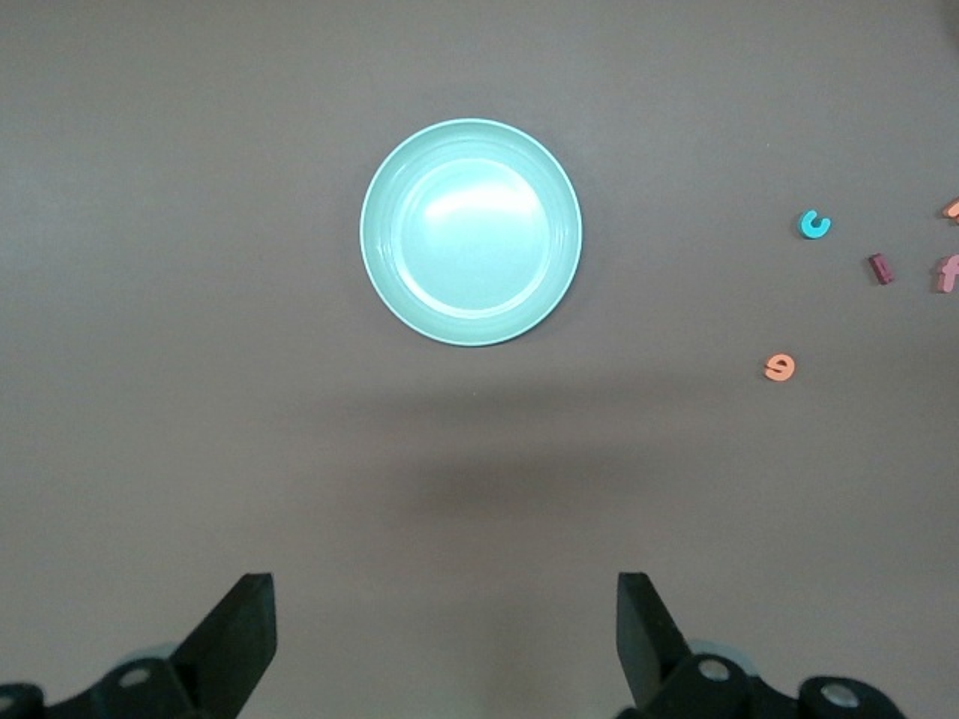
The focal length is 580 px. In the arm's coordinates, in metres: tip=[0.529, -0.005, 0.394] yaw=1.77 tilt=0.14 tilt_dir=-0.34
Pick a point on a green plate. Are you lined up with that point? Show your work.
Green plate: pixel (471, 231)
Where the gripper would land: (503, 344)
Error right in the picture ≈ -0.028 m
Error up in the picture ≈ 0.106 m
Picture right, in the arm's axes = (cos(yaw), sin(yaw)) = (cos(1.77), sin(1.77)) = (-0.198, 0.980)
Picture up, in the arm's axes = (-sin(yaw), cos(yaw)) = (-0.980, -0.198)
Move = error right · picture right + error up · picture up = -0.028 · (-0.198, 0.980) + 0.106 · (-0.980, -0.198) = (-0.098, -0.048) m
Target = tip + move = (0.529, -0.005) + (-0.098, -0.048) = (0.431, -0.053) m
Distance to move = √((-0.098)² + (-0.048)²) = 0.109 m
Lined up (within 0.02 m)? 0.109 ≥ 0.02, so no
